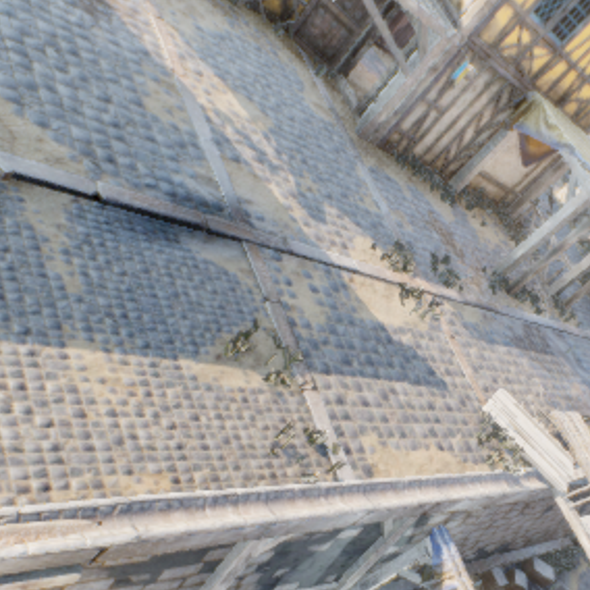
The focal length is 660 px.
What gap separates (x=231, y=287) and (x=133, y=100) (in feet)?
10.7

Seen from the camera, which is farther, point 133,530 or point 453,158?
point 453,158

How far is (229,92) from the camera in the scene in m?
12.8

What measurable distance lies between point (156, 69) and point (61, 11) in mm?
1370

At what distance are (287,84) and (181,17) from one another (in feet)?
7.50

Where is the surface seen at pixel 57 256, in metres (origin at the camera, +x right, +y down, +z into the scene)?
(-2.36, -0.29, 7.74)

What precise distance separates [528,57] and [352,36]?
3979 millimetres

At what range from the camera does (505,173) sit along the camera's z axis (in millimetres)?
17940

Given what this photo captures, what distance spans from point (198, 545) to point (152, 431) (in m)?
1.21

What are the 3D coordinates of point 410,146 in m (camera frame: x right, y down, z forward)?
(2.81, -3.33, 16.14)

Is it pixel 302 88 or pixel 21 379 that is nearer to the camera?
pixel 21 379

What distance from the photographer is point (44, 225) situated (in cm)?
795

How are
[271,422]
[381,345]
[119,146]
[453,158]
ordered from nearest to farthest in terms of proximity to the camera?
1. [271,422]
2. [119,146]
3. [381,345]
4. [453,158]

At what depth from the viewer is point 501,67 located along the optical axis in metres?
15.0

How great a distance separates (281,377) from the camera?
8535mm

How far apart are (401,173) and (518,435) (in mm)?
7191

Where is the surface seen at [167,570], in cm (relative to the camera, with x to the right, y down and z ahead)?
(-133, 294, 704)

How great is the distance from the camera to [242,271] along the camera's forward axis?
9.55m

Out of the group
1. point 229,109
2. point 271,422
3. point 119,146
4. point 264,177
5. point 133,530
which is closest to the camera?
point 133,530

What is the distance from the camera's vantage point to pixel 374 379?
9.70 meters

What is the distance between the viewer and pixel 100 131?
9663 millimetres

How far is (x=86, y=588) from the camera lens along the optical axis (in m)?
6.57
